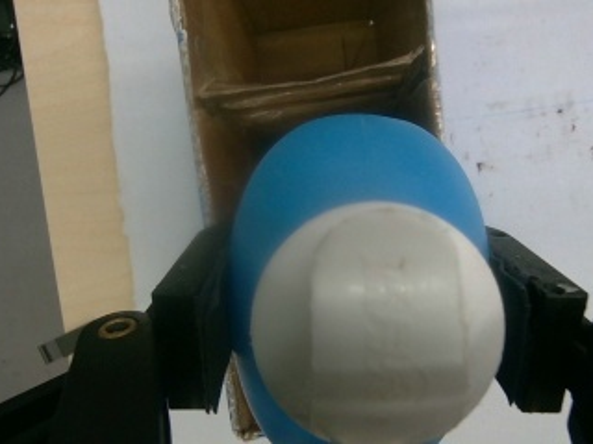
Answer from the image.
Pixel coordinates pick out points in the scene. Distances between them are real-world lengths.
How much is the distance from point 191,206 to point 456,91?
~242 millimeters
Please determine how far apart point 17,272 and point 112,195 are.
~959 millimeters
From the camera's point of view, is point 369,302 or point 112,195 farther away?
Point 112,195
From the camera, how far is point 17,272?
~1113 millimeters
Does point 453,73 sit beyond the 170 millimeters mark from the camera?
Yes
